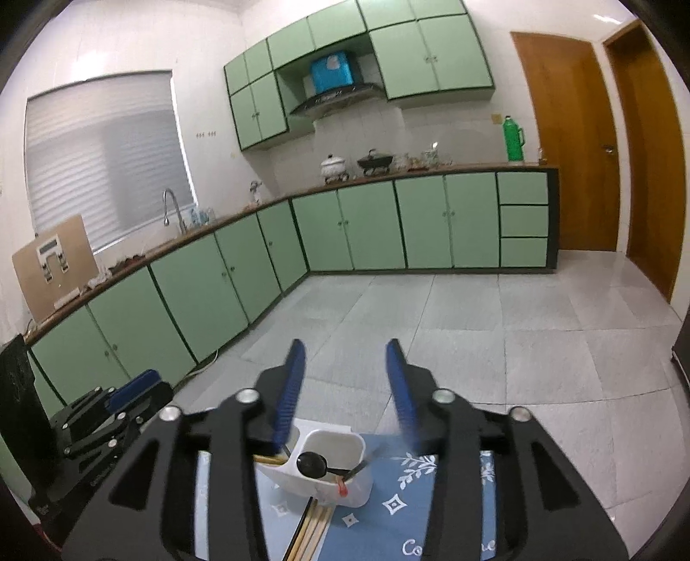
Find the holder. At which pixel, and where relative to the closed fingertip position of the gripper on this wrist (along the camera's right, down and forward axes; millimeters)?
[313,487], offset (-41, 213, 120)

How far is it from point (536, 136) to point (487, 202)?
92.4cm

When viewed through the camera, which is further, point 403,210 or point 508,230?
point 403,210

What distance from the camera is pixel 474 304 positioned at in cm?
149.6

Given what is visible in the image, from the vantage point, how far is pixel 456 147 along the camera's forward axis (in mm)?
1903

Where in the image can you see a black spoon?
[312,463]

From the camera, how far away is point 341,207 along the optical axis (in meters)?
2.046

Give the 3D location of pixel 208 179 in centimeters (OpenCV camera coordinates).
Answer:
(-123.6, -92.2, 201.8)

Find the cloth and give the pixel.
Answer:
[409, 509]

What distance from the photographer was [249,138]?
7.165 feet

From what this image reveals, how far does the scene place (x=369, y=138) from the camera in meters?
2.182

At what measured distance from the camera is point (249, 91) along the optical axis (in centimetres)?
191.9

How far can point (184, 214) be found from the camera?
183.0cm

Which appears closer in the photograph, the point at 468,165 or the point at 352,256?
the point at 468,165

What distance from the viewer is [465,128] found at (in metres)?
1.786

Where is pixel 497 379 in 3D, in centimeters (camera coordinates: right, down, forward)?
(66.1, 42.1, 96.1)

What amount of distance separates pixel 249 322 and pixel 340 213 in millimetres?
1093

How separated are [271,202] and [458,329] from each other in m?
1.669

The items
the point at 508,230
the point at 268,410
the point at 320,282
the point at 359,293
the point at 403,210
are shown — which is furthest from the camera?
the point at 320,282

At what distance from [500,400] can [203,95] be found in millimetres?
3141
